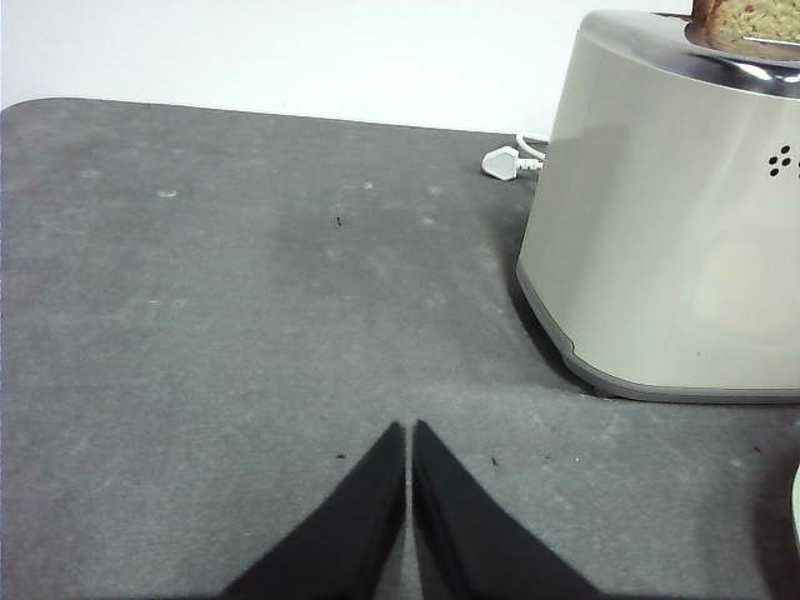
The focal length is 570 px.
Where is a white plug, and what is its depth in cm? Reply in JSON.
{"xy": [501, 163], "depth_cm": 60.3}
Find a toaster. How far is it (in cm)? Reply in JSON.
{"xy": [659, 263], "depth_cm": 26.7}
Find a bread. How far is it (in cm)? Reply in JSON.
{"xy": [770, 19], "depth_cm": 30.1}
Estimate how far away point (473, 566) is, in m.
0.07
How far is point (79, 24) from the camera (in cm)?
61.4
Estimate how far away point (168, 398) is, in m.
0.29
